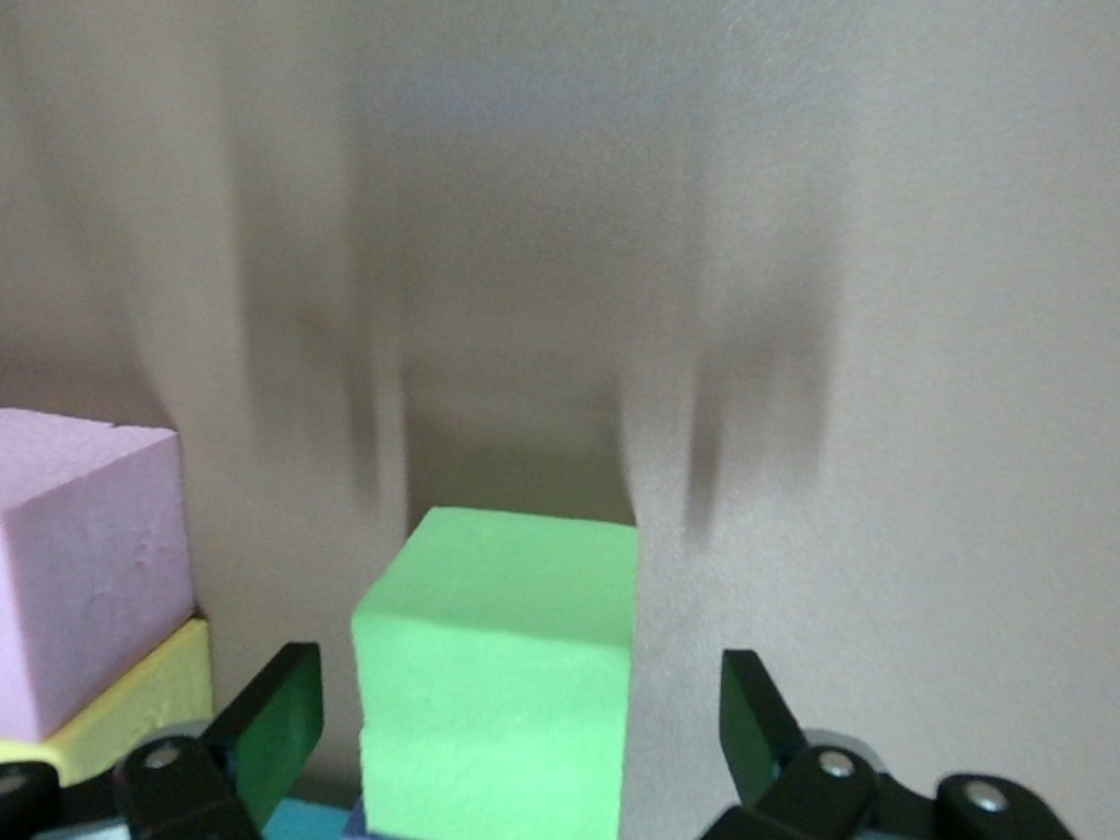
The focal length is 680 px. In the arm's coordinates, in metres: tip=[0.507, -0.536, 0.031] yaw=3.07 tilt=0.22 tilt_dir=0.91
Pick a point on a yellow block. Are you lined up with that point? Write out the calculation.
Yellow block: at (123, 702)
Where the gripper would land: (522, 683)
Error right in the picture ≈ -0.115 m
Error up in the picture ≈ -0.018 m
Picture right, in the arm's axes = (cos(yaw), sin(yaw)) = (cos(3.07), sin(3.07)) = (-0.997, 0.072)
Picture up, in the arm's axes = (-sin(yaw), cos(yaw)) = (-0.072, -0.997)
Move = error right × picture right + error up × picture up = -0.115 × (-0.997, 0.072) + (-0.018) × (-0.072, -0.997) = (0.116, 0.010) m
New position = tip + move = (0.507, -0.536) + (0.116, 0.010) = (0.623, -0.526) m
Distance to move = √(0.116² + 0.010²) = 0.116 m
Lined up (within 0.02 m)? 0.116 ≥ 0.02, so no
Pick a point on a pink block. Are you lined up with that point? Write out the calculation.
Pink block: at (88, 560)
Where the gripper would land: (522, 683)
Error right in the picture ≈ -0.115 m
Error up in the picture ≈ 0.026 m
Picture right, in the arm's axes = (cos(yaw), sin(yaw)) = (cos(3.07), sin(3.07)) = (-0.997, 0.072)
Picture up, in the arm's axes = (-sin(yaw), cos(yaw)) = (-0.072, -0.997)
Move = error right × picture right + error up × picture up = -0.115 × (-0.997, 0.072) + 0.026 × (-0.072, -0.997) = (0.113, -0.034) m
New position = tip + move = (0.507, -0.536) + (0.113, -0.034) = (0.620, -0.570) m
Distance to move = √(0.113² + (-0.034)²) = 0.118 m
Lined up (within 0.02 m)? 0.118 ≥ 0.02, so no
